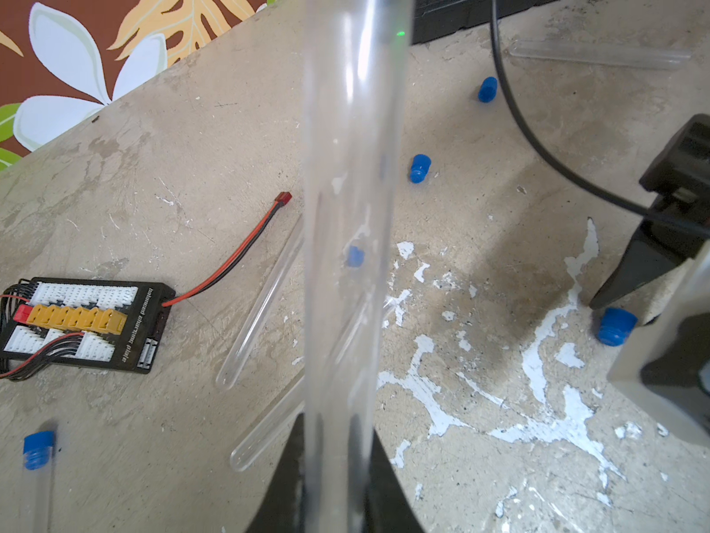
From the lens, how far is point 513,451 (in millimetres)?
191

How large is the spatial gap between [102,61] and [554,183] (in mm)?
541

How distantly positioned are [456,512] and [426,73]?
373mm

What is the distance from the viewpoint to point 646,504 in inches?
7.01

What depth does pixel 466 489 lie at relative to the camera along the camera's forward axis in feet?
0.606

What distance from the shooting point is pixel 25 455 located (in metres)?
0.195

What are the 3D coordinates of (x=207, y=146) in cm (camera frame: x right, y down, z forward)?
(-16.9, -12.8, 32.6)

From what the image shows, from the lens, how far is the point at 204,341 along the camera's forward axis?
0.233m

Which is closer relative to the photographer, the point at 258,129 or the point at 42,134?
the point at 258,129

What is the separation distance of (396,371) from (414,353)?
0.018m

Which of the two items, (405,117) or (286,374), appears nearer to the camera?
(286,374)

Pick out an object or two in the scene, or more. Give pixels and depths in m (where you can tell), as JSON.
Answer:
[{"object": "stoppered tube", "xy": [38, 447], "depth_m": 0.197}, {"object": "clear test tube", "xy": [351, 208]}]

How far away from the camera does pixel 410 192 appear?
0.276 meters

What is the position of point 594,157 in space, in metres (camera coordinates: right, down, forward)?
(0.206, -0.088, 0.274)

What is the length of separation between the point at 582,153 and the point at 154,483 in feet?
1.363

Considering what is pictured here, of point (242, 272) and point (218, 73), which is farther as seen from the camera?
point (218, 73)

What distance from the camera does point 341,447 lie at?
3.07 inches

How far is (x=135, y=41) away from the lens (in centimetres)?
37.3
